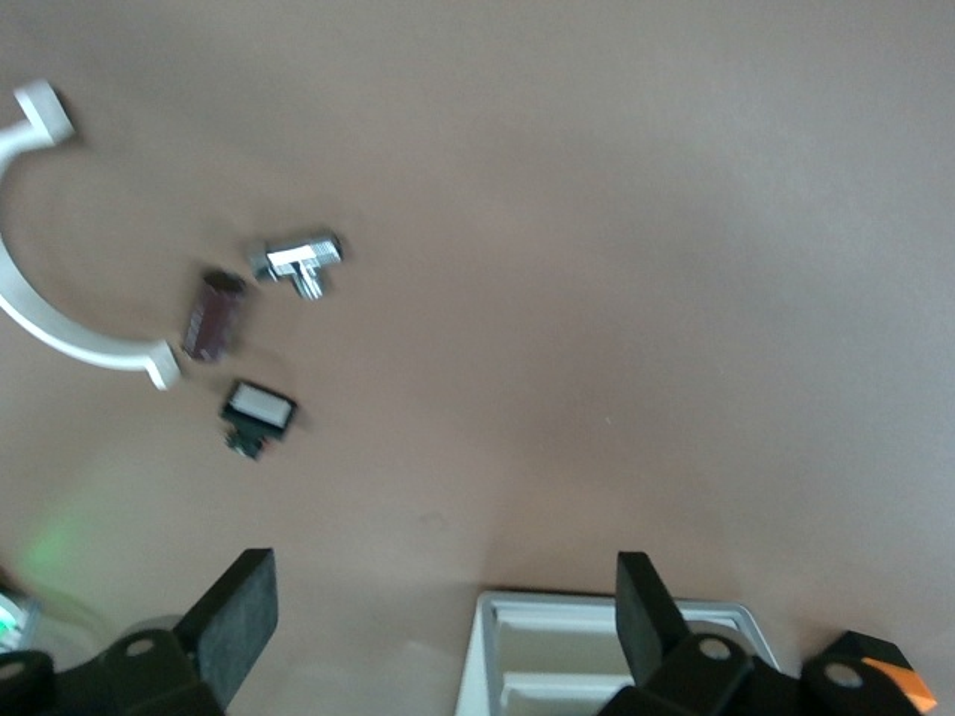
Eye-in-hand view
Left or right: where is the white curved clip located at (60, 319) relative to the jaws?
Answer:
left
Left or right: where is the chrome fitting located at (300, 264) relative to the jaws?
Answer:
left
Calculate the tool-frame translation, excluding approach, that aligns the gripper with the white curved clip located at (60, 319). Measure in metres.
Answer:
left by 0.291m, up by 0.072m
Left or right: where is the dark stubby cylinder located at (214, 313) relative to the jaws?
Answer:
left
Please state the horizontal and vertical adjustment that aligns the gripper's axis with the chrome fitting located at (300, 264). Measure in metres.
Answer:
left by 0.109m, up by 0.108m
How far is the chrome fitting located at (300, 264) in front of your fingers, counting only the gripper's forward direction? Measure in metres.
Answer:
0.224m
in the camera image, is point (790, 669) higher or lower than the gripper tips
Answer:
lower
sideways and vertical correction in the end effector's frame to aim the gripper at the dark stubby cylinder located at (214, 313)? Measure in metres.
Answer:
left by 0.171m, up by 0.076m
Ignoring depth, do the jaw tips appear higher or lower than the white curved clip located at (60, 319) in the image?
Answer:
lower
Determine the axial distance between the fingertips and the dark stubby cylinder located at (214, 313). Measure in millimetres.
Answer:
231mm
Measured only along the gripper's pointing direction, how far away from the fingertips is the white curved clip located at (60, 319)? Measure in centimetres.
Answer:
25.2cm
